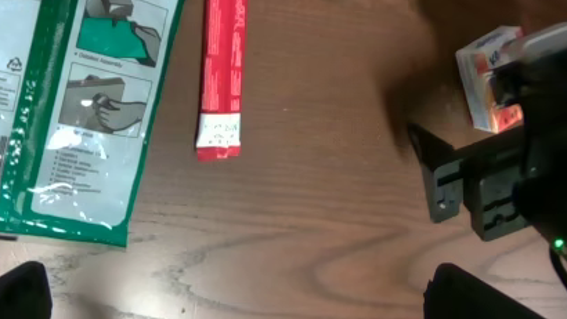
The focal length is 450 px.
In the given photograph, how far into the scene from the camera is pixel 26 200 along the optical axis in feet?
0.873

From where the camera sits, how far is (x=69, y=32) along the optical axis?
24.9 cm

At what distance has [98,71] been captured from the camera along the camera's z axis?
262 millimetres

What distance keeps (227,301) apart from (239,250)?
0.044 meters

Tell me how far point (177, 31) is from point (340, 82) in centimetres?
13.2

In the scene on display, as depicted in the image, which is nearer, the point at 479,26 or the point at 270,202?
the point at 270,202

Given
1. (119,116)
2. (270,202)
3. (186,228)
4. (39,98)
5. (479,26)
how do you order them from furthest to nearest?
(479,26) > (270,202) > (186,228) > (119,116) > (39,98)

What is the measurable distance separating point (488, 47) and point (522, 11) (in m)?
0.069

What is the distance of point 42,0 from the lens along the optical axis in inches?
9.46

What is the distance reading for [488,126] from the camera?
1.291 feet

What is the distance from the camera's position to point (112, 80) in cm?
26.7

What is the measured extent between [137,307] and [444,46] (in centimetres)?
31.9

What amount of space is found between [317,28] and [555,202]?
0.185 meters

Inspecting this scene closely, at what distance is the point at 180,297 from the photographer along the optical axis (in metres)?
0.345

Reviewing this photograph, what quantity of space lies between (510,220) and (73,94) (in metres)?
0.292

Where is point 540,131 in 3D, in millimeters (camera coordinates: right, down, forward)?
(143, -16, 268)

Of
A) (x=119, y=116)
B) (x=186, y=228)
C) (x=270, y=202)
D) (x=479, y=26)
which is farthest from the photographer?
(x=479, y=26)

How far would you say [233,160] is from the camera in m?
0.331

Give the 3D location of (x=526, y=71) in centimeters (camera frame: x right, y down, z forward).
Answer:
(12.9, -4.8, 25.2)

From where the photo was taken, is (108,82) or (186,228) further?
(186,228)

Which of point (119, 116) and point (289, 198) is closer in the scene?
point (119, 116)

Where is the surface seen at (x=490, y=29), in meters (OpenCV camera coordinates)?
(0.174, -0.111, 0.393)

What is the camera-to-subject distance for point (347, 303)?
41.1 cm
